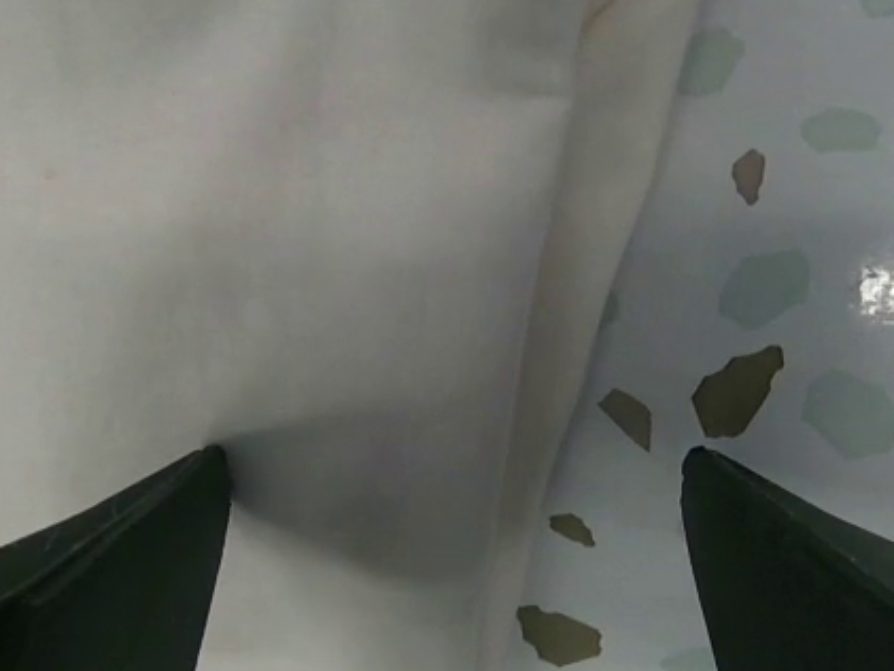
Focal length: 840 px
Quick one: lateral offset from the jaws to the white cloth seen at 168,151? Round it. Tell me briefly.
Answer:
Around 4 cm left.
